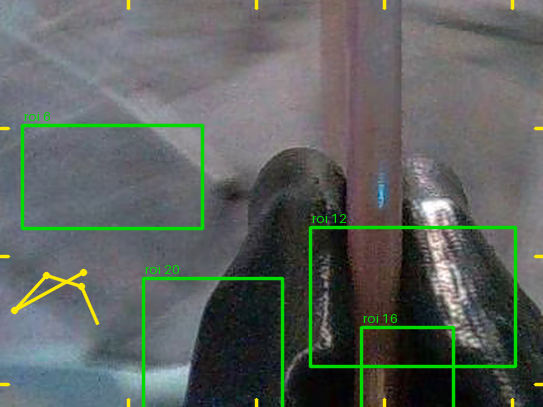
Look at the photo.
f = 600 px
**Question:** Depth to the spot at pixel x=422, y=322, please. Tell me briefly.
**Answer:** Approximately 0.062 m.

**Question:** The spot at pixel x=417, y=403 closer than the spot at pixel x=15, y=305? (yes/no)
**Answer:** yes

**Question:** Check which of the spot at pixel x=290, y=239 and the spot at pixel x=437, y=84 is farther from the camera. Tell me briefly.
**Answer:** The spot at pixel x=437, y=84 sits farther back.

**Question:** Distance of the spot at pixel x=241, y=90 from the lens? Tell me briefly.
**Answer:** Its depth is about 0.906 m.

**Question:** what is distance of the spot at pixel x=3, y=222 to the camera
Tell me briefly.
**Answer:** Roughly 0.972 m from the viewpoint.

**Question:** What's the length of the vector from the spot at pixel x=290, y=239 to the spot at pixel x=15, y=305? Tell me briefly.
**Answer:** Roughly 0.943 m.

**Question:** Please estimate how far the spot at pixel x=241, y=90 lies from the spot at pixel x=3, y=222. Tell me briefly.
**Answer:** That's roughly 0.427 m.

